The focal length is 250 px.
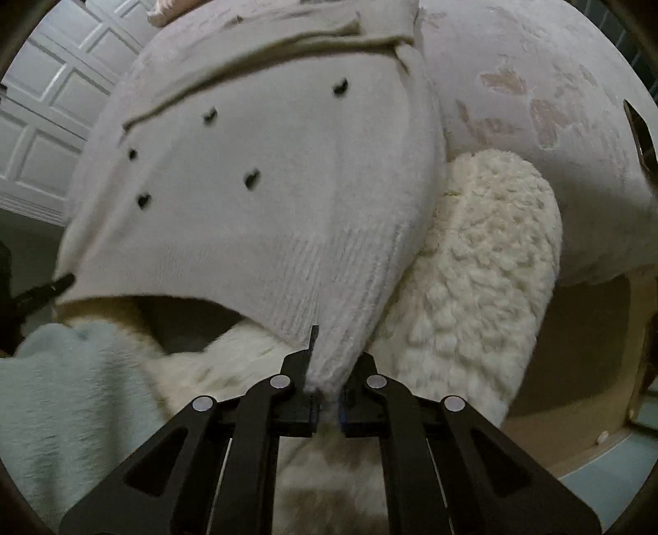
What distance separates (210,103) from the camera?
24.3 cm

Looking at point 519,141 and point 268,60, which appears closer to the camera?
point 519,141

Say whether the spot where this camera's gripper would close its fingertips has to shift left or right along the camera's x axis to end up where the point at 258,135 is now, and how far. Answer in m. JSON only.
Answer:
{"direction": "left", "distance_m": 0.066}

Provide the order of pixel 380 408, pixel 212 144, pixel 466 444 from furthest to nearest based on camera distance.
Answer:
pixel 212 144
pixel 380 408
pixel 466 444

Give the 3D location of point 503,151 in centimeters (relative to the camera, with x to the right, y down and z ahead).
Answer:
(15.1, -10.1, 16.2)

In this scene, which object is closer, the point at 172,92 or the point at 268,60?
the point at 268,60

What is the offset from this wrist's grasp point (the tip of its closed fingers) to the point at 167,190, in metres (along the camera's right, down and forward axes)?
(-0.179, -0.124, 0.101)

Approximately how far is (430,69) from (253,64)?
215mm

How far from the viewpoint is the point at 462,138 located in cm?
17.6

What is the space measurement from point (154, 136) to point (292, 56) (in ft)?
0.736

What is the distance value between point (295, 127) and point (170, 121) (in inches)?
8.80

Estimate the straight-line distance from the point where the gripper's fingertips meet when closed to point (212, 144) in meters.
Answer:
0.231

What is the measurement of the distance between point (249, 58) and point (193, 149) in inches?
5.72

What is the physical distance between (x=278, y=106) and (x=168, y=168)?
14.9 centimetres

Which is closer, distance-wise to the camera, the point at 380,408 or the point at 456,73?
the point at 380,408

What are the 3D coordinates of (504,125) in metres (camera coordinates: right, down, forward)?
(0.164, -0.134, 0.165)

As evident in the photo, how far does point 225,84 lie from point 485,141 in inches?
12.01

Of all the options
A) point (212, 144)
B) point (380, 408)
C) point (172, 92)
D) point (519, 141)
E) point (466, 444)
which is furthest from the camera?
point (172, 92)

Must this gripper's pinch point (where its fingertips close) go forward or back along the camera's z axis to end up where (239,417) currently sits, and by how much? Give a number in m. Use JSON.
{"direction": "back", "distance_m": 0.069}

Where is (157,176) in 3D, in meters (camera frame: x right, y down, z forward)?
(-0.208, -0.113, 0.243)

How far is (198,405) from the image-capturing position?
63 millimetres

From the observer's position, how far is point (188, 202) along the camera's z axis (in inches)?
8.49

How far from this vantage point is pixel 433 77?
0.185 meters

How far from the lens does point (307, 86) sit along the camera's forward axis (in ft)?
0.658

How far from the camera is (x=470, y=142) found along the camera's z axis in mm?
174

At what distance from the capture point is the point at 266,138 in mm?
204

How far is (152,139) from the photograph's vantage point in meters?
0.267
